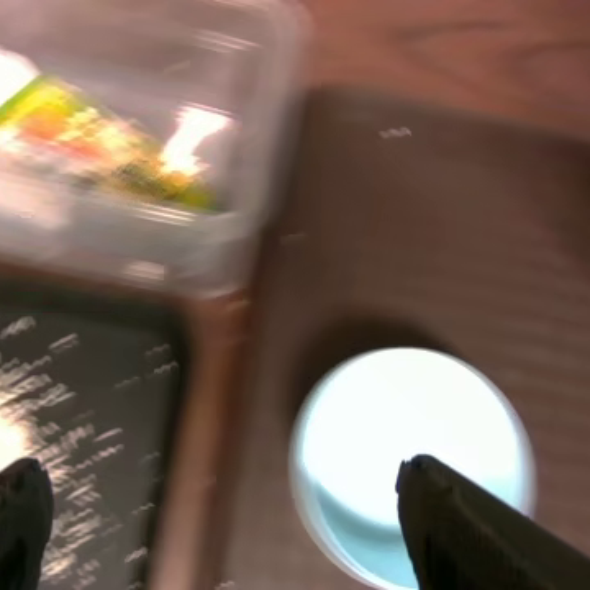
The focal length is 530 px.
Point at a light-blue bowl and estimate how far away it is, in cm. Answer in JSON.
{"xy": [403, 402], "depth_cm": 31.0}
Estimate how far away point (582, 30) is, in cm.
42.8
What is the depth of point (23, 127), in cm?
31.2
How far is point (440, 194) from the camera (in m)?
0.371
